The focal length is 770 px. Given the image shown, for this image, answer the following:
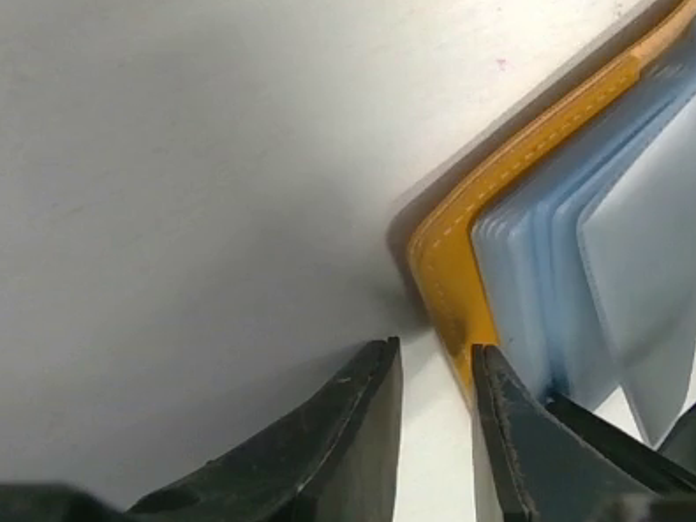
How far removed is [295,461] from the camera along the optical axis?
8.7 centimetres

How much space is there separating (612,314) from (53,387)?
0.353 ft

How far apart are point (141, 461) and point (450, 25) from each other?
0.278 feet

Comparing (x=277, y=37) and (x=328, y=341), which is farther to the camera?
(x=328, y=341)

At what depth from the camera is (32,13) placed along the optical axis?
84 millimetres

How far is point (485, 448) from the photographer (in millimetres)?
91

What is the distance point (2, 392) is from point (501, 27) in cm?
9.1

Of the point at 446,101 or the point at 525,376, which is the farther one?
the point at 525,376

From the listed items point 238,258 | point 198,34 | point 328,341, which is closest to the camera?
point 198,34

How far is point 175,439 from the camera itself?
0.131 m

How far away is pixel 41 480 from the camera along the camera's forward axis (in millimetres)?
118

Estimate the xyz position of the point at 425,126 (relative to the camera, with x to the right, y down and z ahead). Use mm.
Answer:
(13, -22, 125)

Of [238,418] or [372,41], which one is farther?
[238,418]

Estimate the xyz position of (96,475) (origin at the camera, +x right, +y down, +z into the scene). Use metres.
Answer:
(-0.038, 0.033, 0.125)

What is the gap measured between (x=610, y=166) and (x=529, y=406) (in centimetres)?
5.6

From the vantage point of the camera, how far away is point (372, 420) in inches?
4.30

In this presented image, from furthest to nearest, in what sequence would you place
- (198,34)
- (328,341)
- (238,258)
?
(328,341) → (238,258) → (198,34)

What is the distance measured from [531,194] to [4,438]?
9.0cm

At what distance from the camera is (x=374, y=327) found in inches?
5.77

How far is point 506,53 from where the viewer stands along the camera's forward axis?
127 millimetres

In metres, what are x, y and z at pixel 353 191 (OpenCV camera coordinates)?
(0.001, -0.011, 0.124)

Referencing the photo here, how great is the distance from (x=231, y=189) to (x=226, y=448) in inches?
2.07

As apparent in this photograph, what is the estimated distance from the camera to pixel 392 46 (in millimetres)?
113
